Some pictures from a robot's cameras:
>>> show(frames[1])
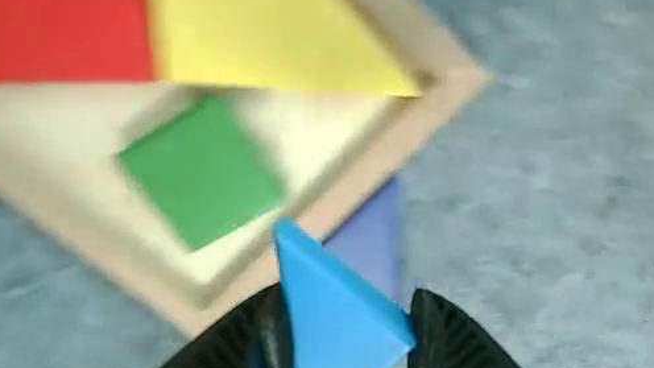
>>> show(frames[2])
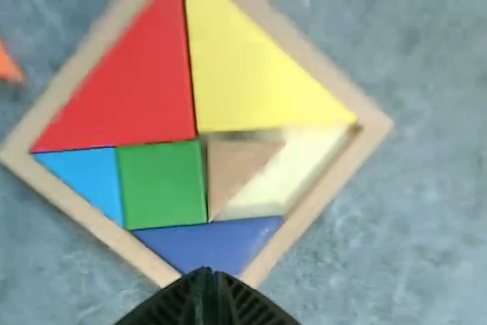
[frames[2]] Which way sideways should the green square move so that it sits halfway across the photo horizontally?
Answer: Right
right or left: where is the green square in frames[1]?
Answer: Left
